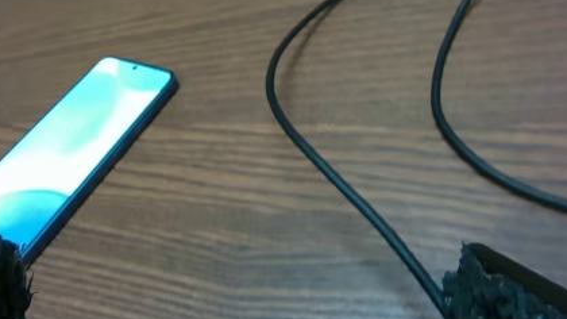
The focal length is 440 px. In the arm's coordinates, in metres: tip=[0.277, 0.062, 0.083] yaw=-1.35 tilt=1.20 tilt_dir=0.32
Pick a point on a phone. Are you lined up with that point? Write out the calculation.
Phone: at (20, 204)
Spot straight below the gripper: below the picture
Gap right in the picture ~ -0.154 m
Gap up in the picture ~ 0.088 m
Picture right, in the arm's axes = (cos(yaw), sin(yaw)) = (cos(-1.35), sin(-1.35)) = (0.219, -0.976)
Picture up, in the arm's axes = (-sin(yaw), cos(yaw)) = (0.976, 0.219)
Move = gap right * picture right + gap up * picture up = -0.154 * (0.219, -0.976) + 0.088 * (0.976, 0.219) = (0.052, 0.170) m
New position = tip + move = (0.277, 0.062) + (0.052, 0.170) = (0.329, 0.232) m
Length of the move = sqrt(0.052**2 + 0.170**2) = 0.178 m
Lined up (within 0.02 m)? 0.178 >= 0.02, so no
